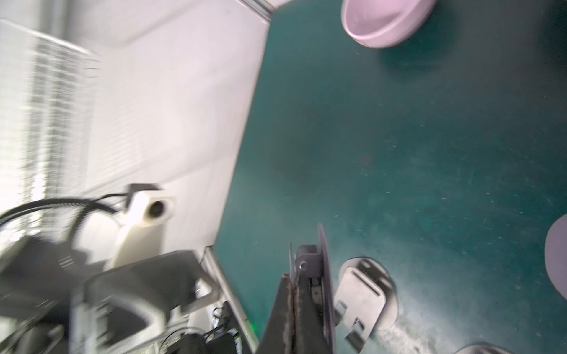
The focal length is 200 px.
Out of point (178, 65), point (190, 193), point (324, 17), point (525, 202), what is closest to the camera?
point (525, 202)

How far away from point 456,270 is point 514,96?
17.4 centimetres

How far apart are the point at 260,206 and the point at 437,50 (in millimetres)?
413

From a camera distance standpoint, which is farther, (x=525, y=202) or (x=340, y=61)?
(x=340, y=61)

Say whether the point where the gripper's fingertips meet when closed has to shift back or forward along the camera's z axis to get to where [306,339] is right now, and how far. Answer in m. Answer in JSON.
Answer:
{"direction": "back", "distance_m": 0.037}

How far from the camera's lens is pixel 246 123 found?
0.593 meters

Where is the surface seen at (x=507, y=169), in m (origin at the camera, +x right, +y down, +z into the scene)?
(0.210, -0.003, 0.192)

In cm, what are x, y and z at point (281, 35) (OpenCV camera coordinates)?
(-2.3, -33.1, 51.4)

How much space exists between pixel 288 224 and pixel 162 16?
503 mm

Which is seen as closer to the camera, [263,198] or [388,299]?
[388,299]

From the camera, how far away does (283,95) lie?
470 mm

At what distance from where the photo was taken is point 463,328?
0.659 feet

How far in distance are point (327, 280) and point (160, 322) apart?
0.498 feet

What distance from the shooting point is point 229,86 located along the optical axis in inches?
22.12

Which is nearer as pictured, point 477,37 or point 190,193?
point 477,37

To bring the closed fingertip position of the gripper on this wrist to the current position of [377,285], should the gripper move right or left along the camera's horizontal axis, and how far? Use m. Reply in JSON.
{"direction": "right", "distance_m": 0.113}

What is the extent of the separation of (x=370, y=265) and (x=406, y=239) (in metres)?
0.060

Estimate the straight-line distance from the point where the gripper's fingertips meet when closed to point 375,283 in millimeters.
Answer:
212

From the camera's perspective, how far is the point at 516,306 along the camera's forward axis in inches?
6.99

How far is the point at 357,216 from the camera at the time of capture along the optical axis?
11.77 inches

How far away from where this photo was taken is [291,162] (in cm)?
42.3

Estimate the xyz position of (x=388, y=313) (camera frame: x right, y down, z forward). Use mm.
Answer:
(125, 167, 252)

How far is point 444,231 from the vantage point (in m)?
0.222

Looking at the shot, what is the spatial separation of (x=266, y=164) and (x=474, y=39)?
1.293 ft

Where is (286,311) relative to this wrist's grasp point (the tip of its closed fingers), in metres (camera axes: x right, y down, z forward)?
(-0.002, -0.008, -0.029)

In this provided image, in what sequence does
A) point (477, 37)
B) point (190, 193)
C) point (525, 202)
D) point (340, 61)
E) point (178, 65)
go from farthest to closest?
point (190, 193) > point (178, 65) > point (340, 61) > point (477, 37) > point (525, 202)

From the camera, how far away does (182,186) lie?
57.8 cm
